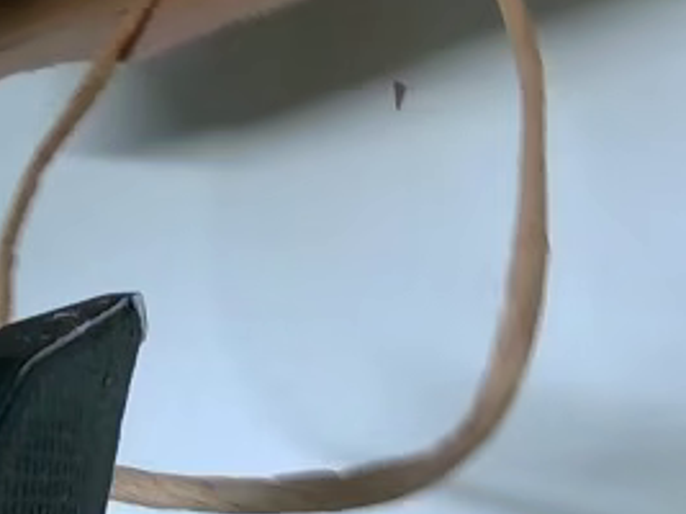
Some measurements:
Checking: how far is the spot at <317, 109> from my camera right now?
(a) 1.562 m
(b) 0.412 m
(c) 0.802 m
(d) 0.212 m
d
Depth-wise, the spot at <258, 142> or the spot at <86, 319>: which comes first?
(a) the spot at <86, 319>
(b) the spot at <258, 142>
a
The spot at <124, 34> — depth?
(a) 0.186 m
(b) 0.126 m
a
Could you estimate how far the spot at <21, 443> is from the camera?
(a) 0.074 m
(b) 0.036 m
a
Work out how far the spot at <60, 397> is from the camera's viewpoint.
(a) 0.053 m
(b) 0.082 m
(c) 0.035 m
b
